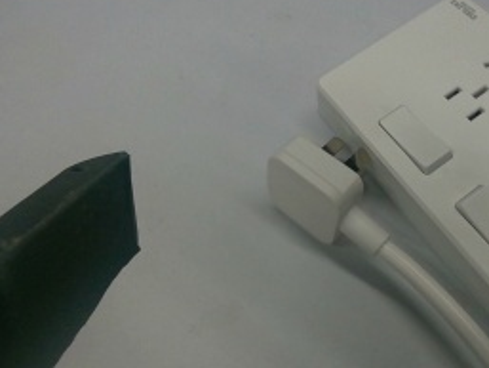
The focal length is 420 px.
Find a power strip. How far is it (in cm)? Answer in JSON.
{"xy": [457, 105], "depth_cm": 17.0}
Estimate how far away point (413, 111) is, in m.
0.17
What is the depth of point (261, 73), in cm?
22.2
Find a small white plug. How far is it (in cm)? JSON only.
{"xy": [314, 185], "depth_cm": 15.0}
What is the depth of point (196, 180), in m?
0.20
